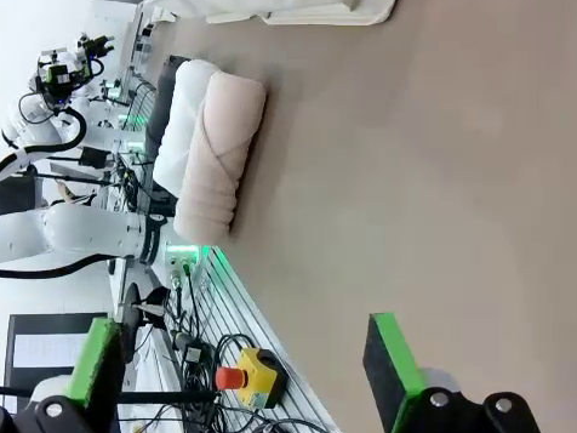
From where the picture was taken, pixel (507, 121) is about 239 millimetres away.
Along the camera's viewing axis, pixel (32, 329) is 1214 millimetres out.
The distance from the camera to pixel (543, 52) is 215 millimetres.
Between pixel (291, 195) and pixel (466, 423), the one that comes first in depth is pixel (466, 423).
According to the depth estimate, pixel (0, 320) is 3172 millimetres from the camera.
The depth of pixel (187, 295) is 1111 millimetres.
